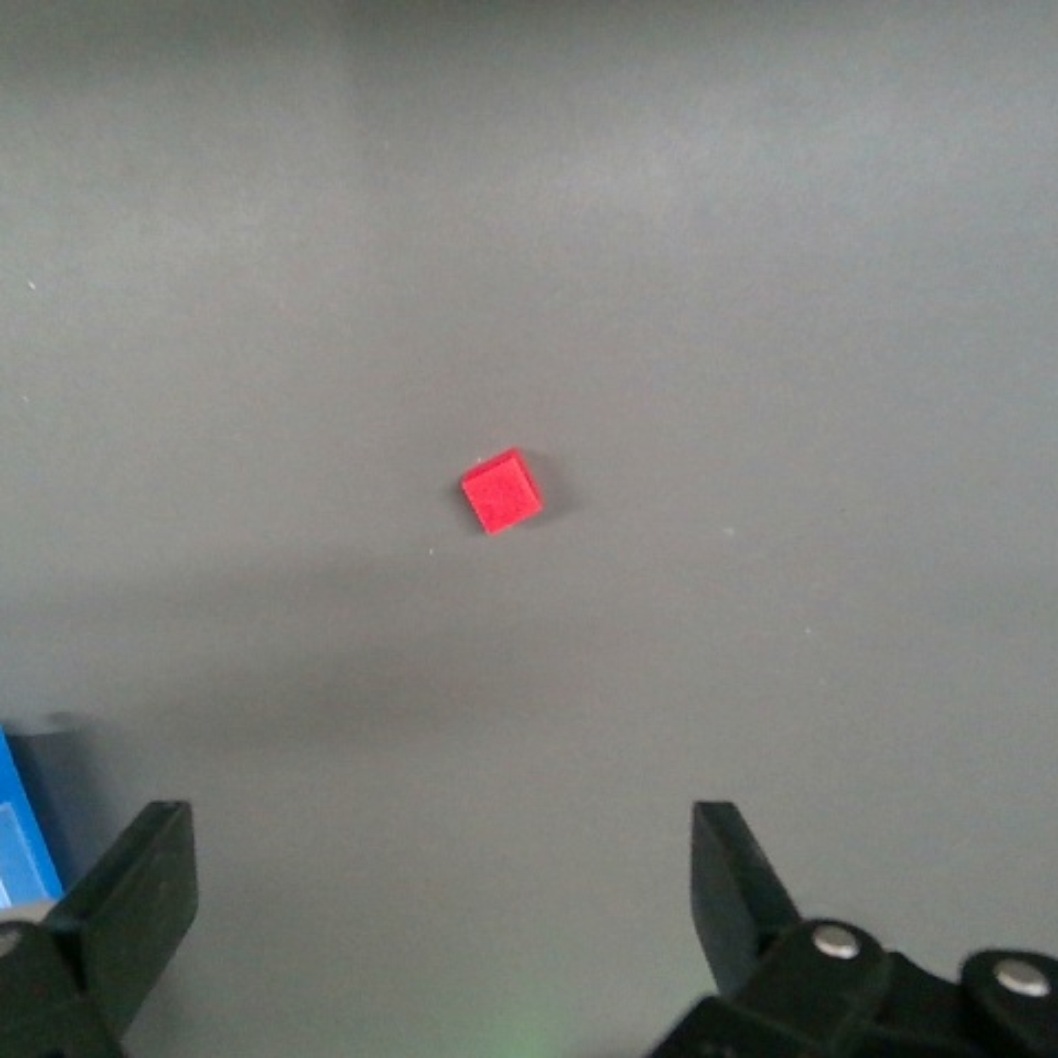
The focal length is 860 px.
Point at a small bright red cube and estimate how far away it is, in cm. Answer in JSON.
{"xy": [503, 490], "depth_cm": 52.6}
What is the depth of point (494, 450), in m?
0.54
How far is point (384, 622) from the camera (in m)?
0.57
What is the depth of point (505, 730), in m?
0.59
